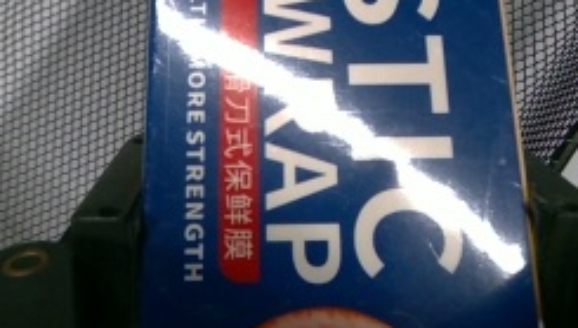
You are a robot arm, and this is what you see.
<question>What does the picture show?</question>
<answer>A close-up of a blue package with white lettering and a red label strip, between dark gripper parts with mesh behind.</answer>
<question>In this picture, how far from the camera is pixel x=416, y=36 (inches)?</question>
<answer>3.0 inches.</answer>
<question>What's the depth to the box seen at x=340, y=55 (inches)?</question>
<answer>3.0 inches.</answer>
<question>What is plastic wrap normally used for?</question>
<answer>Covering food to keep it fresh</answer>
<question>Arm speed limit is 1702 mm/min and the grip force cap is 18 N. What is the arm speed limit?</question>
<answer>1702 mm/min</answer>
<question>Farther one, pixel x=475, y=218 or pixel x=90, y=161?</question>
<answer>Pixel x=90, y=161.</answer>
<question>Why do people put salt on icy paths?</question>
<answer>Salt lowers the freezing point of water, so it helps the ice melt.</answer>
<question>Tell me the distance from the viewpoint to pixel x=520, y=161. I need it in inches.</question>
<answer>2.9 inches.</answer>
